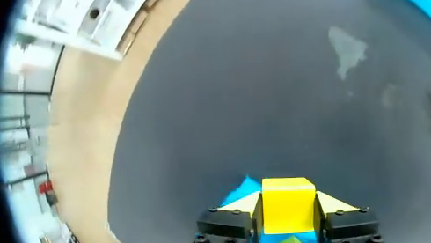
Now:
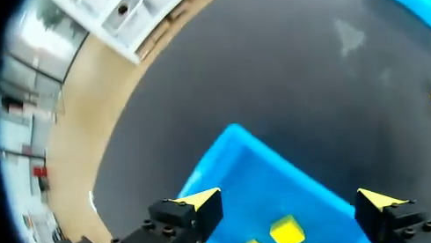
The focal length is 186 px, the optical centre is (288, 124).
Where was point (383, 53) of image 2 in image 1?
[385, 66]
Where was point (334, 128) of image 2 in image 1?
[332, 159]
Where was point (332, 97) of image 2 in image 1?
[329, 128]
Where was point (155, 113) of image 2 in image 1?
[149, 156]
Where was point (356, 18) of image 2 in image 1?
[356, 22]
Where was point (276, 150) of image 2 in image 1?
hidden
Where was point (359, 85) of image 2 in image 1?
[358, 110]
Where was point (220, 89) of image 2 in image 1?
[210, 129]
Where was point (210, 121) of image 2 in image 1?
[208, 164]
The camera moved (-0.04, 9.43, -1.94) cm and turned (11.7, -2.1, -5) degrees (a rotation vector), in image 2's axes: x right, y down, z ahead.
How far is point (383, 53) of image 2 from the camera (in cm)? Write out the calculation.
In image 1: (385, 66)
Lens distortion: too large to triangulate
Depth: about 26.1 cm
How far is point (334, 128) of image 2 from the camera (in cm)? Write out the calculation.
In image 1: (332, 159)
Lens distortion: small
Without the rotation = (332, 159) rotated by (-11.7, 2.1, 5) degrees = (337, 205)
Parallax in y = 205 - 128 = 77 px
Pixels from centre = 205 - 124 = 81 px
Depth = (focal length * move down - pixels from centre * move ahead) / parallax = (186 * 9.43 - 81 * (-1.94)) / 77 = (1753.98 - (-157.14)) / 77 = 1911.12 / 77 = 24.8 cm
